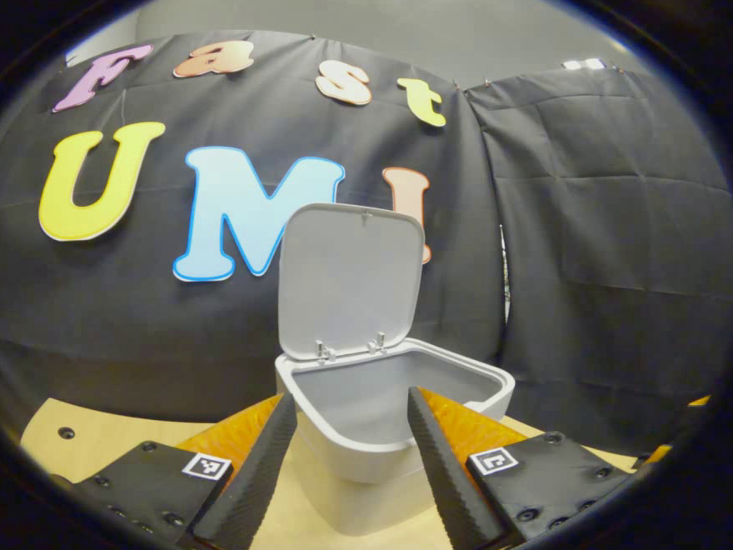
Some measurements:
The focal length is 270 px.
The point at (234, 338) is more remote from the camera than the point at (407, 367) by six inches.
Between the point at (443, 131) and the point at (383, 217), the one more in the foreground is the point at (383, 217).
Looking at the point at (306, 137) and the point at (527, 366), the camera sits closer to the point at (306, 137).
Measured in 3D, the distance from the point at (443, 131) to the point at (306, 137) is twenty-six inches.
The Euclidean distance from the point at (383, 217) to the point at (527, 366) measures thirty-one inches.
